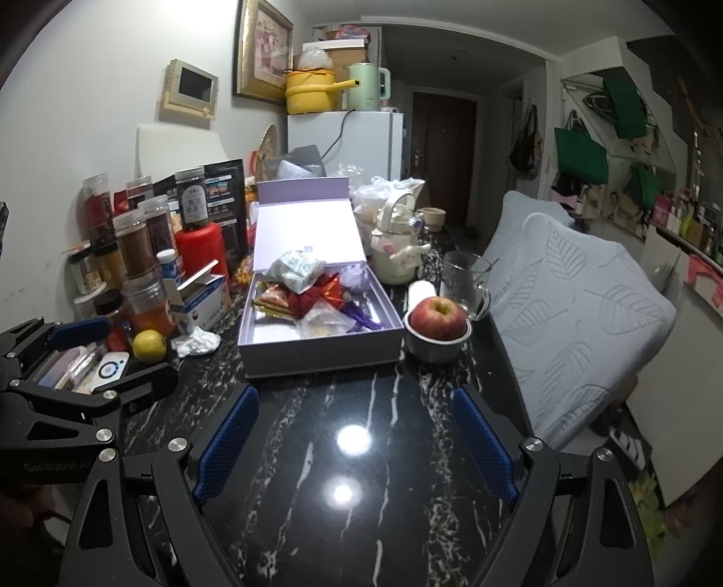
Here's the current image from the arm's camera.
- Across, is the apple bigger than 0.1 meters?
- no
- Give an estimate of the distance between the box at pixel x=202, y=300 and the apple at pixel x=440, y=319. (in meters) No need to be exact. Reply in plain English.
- Looks like 0.37 meters.
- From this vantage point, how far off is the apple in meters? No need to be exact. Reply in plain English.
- Depth: 0.35 meters.
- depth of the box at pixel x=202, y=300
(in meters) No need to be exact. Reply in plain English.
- Looks like 0.42 meters.
